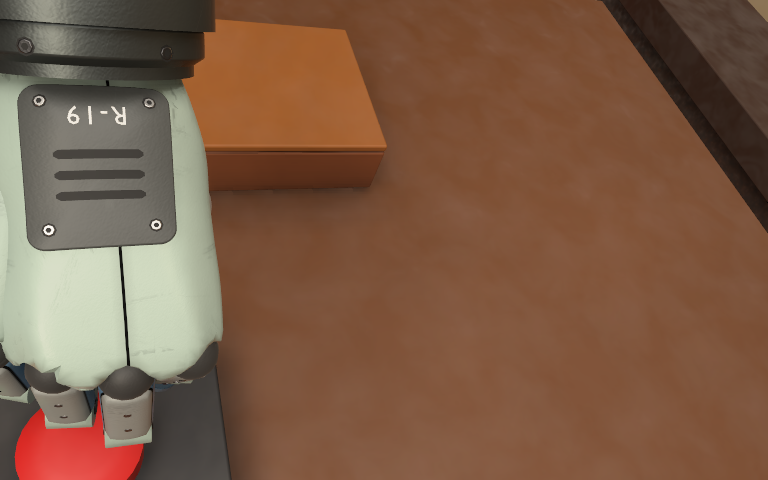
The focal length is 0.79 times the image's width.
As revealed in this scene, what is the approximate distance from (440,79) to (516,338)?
270 millimetres

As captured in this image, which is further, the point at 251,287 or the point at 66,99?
the point at 251,287

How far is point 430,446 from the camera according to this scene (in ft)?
1.196

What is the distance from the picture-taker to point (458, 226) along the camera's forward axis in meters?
0.475

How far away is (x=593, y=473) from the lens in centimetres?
38.7

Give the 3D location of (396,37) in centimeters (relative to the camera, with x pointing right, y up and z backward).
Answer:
(1.2, 19.9, -59.5)

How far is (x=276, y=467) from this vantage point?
332 millimetres

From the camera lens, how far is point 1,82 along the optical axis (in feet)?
0.489

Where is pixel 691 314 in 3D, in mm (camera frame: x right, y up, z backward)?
(251, -61, -496)

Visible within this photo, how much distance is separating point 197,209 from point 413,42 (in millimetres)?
478

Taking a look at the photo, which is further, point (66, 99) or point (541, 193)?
point (541, 193)

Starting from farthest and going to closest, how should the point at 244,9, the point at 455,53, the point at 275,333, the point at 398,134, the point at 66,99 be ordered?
the point at 455,53 > the point at 244,9 > the point at 398,134 > the point at 275,333 > the point at 66,99

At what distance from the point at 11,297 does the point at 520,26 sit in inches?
24.98

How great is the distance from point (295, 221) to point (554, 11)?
18.51 inches

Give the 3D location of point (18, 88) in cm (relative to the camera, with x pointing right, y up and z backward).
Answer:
(-8.9, 3.7, -14.7)

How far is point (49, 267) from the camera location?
0.147 metres

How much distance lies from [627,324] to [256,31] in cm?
36.3

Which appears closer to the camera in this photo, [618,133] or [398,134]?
[398,134]

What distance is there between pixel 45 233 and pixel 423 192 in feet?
1.177

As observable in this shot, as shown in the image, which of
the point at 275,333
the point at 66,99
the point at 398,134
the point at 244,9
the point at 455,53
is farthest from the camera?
the point at 455,53

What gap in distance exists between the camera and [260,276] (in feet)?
1.302

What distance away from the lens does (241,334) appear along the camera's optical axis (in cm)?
37.0

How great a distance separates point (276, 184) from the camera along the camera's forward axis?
1.430 ft
